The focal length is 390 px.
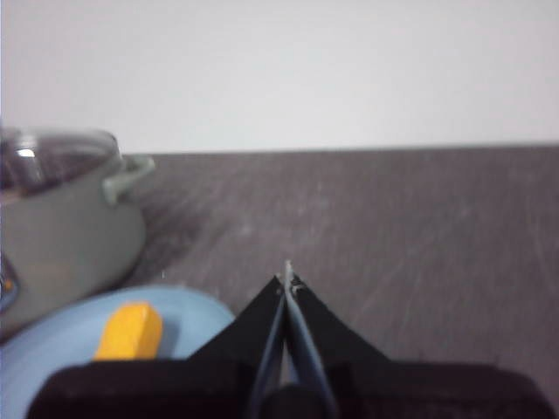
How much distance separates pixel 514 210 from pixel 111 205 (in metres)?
0.47

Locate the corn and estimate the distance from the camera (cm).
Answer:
(128, 332), 29.7 cm

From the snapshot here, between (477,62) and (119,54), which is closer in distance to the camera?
(477,62)

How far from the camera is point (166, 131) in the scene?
0.85 m

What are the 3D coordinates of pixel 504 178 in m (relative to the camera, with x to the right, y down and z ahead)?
(0.323, -0.044, 0.587)

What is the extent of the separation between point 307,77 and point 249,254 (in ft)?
1.36

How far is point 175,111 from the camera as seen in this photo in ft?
2.69

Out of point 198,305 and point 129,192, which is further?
point 129,192

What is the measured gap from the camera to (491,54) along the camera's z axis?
655mm

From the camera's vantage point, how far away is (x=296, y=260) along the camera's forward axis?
17.37 inches

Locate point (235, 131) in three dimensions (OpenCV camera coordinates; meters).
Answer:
(-0.106, -0.160, 0.818)

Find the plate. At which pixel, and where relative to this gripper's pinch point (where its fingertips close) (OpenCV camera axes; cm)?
[52, 349], offset (-19.5, 9.2, 19.6)

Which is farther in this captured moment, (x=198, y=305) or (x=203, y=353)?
(x=198, y=305)

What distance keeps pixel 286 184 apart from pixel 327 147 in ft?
0.61

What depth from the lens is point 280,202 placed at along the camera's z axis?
0.59m

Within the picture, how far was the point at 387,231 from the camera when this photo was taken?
47.9cm

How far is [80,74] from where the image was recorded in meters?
0.82

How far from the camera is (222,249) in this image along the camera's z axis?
0.48 m

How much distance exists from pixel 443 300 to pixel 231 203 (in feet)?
1.12
